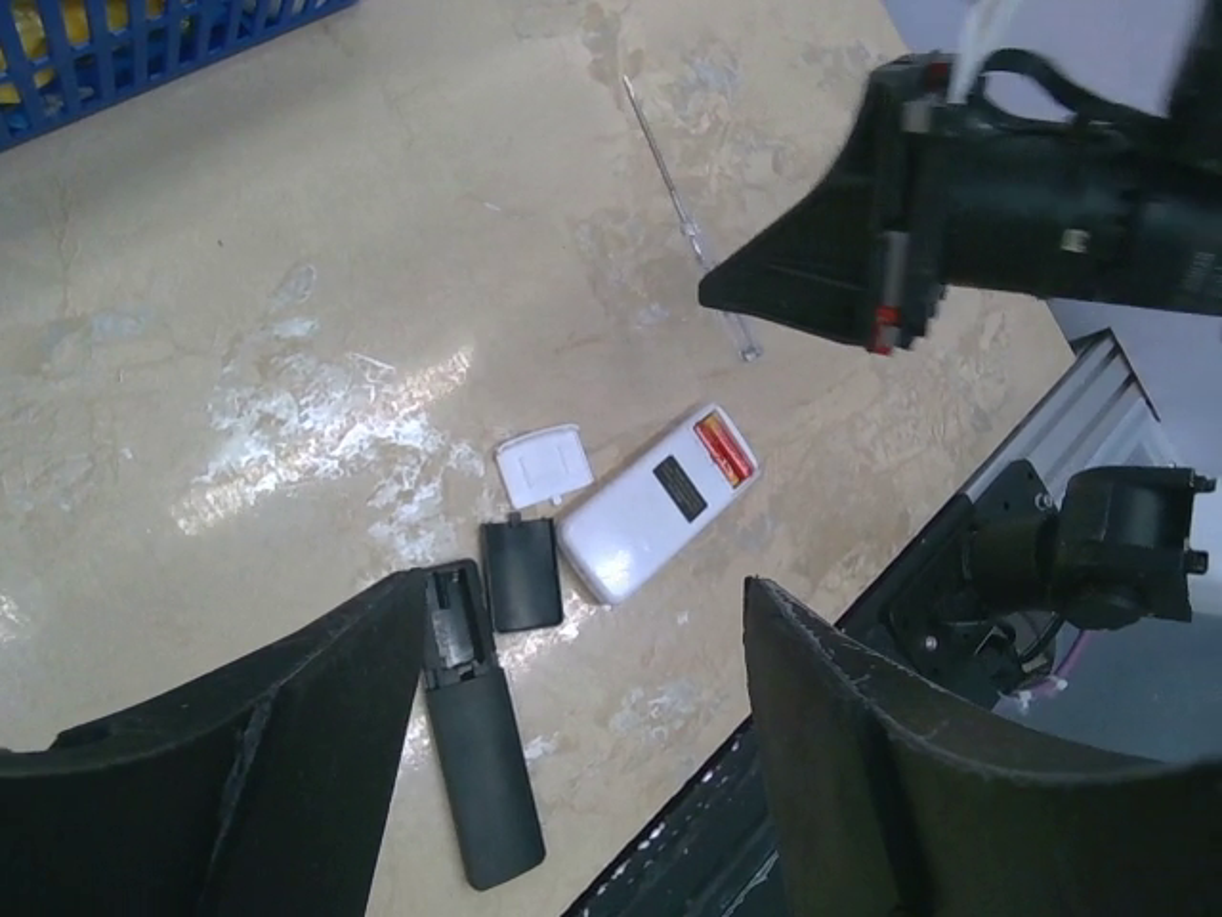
Q: Let's figure out how wide the black cover near (520, 574) is.
A) 167 millimetres
B) 81 millimetres
C) 39 millimetres
D) 19 millimetres
A: C
Q: Check the length of the black cover near (520, 574).
A) 28 millimetres
B) 60 millimetres
A: B
Q: Would a 80 millimetres slot accommodate the white cover near (541, 465) widthwise?
A) No
B) Yes
A: B
Q: What distance separates the seated battery near (720, 449) from the black cover near (520, 574)?
A) 20 millimetres
B) 141 millimetres
C) 38 millimetres
D) 73 millimetres
A: B
Q: In this picture, how far from the camera is the white cover near (541, 465)?
A) 601 millimetres
B) 399 millimetres
A: B
